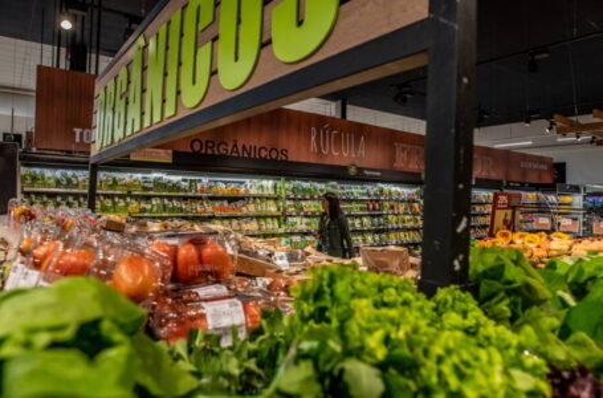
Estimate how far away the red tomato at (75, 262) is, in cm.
114.1
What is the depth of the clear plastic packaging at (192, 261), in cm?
135.2
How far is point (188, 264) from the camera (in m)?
1.321
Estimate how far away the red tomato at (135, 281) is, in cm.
105.4
